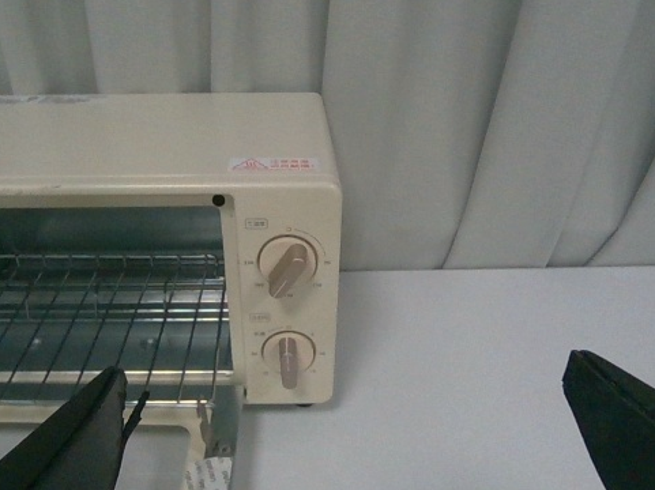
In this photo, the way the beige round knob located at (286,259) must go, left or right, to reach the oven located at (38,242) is left.
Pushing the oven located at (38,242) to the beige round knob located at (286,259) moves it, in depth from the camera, closer
